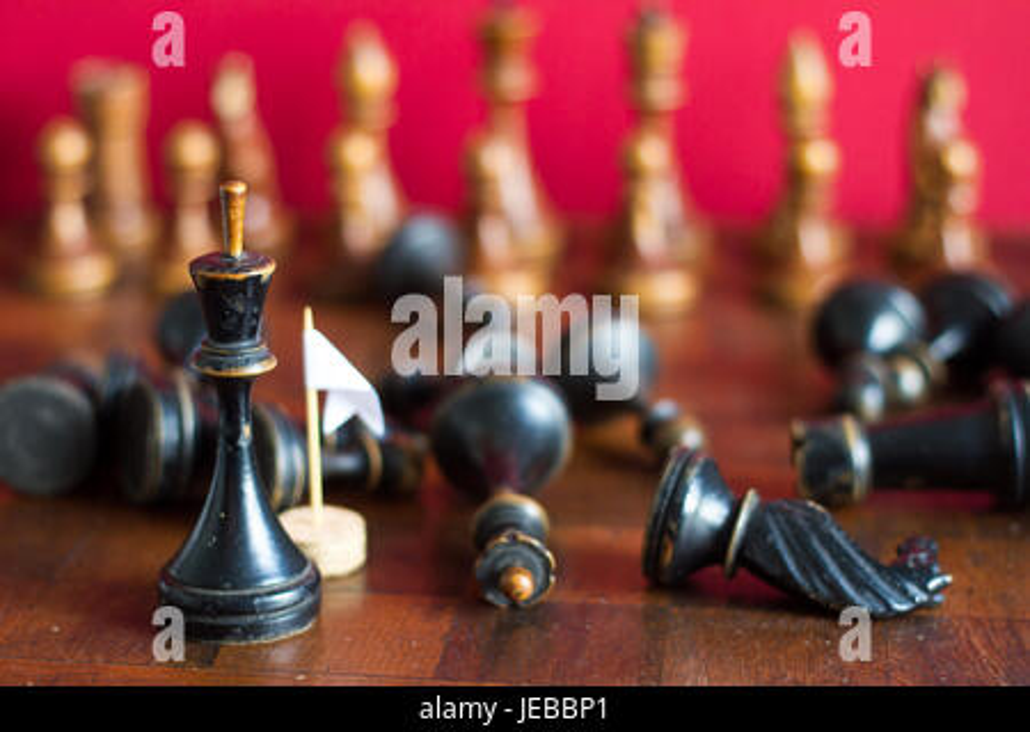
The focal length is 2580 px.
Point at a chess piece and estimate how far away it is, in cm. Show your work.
Pixel: (236, 506)
Opposite edges: (232, 181), (241, 639)
Size in pixels = √((241 − 232)² + (639 − 181)²) = 458 px
Actual size ≈ 9.5 cm
Depth = focal length × actual size / size in pixels = 2580 × 9.5 / 458 = 53.5 cm
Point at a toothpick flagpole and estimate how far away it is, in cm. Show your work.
Pixel: (314, 442)
Opposite edges: (307, 307), (317, 527)
Size in pixels = √((317 − 307)² + (527 − 307)²) = 220 px
Actual size ≈ 4.8 cm
Depth = focal length × actual size / size in pixels = 2580 × 4.8 / 220 = 56.3 cm
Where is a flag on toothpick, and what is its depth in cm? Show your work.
Pixel: (339, 385)
Opposite edges: (305, 330), (376, 435)
Size in pixels = √((376 − 305)² + (435 − 330)²) = 127 px
Actual size ≈ 2.7 cm
Depth = focal length × actual size / size in pixels = 2580 × 2.7 / 127 = 54.9 cm
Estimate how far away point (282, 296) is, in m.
0.787
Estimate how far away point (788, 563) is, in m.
0.548
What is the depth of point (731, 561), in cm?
55.2
